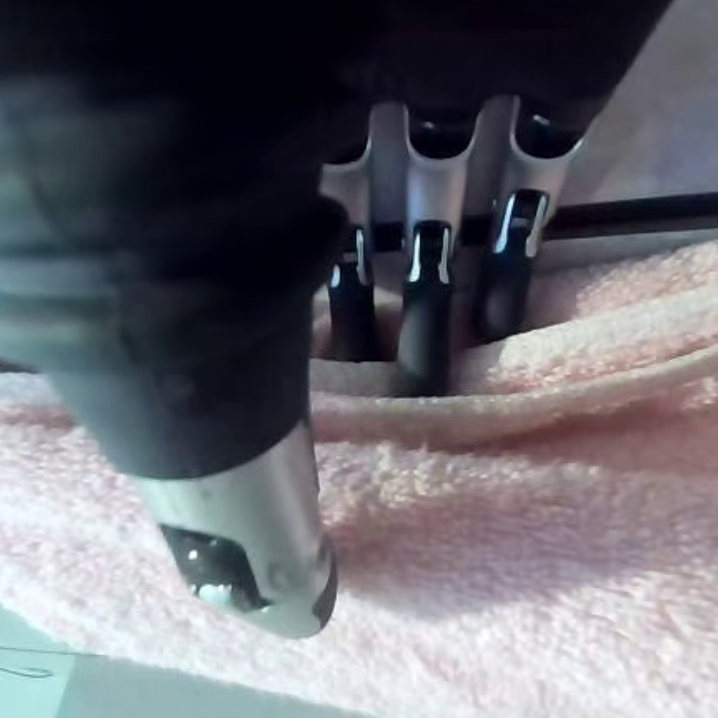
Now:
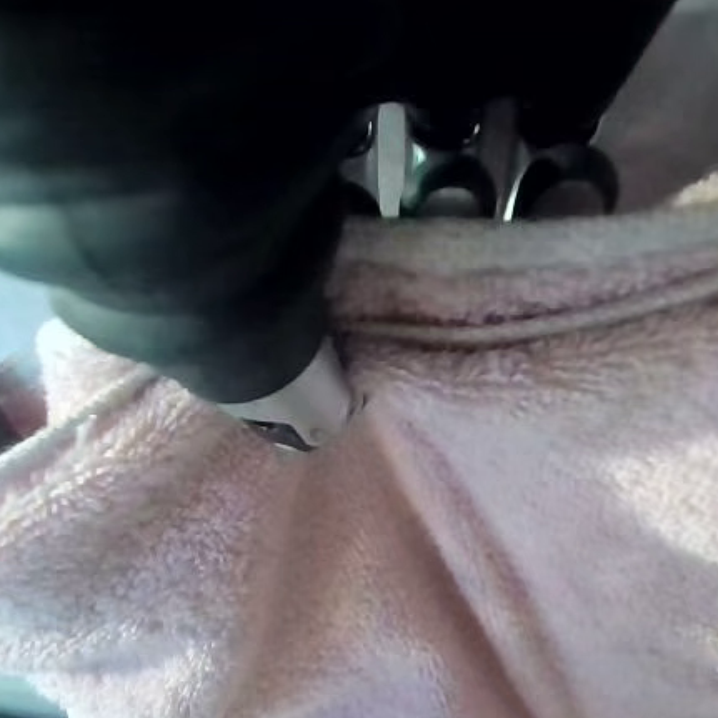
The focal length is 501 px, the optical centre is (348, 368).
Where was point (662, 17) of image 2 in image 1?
on the gripper
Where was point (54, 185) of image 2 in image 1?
on the gripper
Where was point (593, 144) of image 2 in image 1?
on the gripper
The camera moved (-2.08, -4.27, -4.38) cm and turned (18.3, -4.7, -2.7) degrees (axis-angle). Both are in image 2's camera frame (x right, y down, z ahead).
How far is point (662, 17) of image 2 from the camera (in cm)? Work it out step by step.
Match in image 1: it moves with the camera, so can't triangulate
Estimated depth ≈ 6.9 cm
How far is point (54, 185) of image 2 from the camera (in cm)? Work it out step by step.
Match in image 1: it moves with the camera, so can't triangulate
Estimated depth ≈ 4.7 cm
